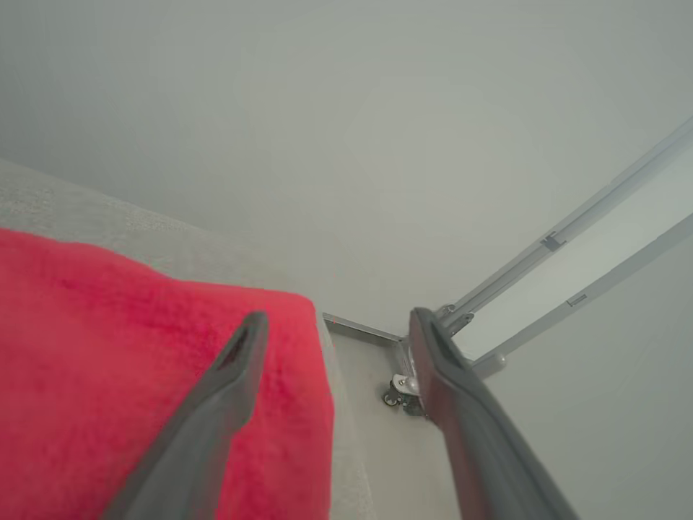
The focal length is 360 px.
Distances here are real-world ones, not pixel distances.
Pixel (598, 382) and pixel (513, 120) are 19 in apart.
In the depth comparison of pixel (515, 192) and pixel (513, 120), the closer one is pixel (513, 120).
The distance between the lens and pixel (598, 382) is 26 in.
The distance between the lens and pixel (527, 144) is 22 in.
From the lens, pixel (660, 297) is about 24 in away.
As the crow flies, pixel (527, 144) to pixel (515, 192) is 3 in.
